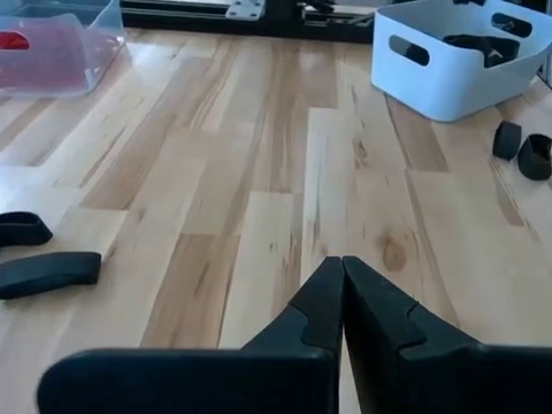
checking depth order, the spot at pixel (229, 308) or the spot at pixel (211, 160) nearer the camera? It's the spot at pixel (229, 308).
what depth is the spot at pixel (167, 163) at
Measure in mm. It's 332 mm away.
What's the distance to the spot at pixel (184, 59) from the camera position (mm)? Maybe 492 mm.
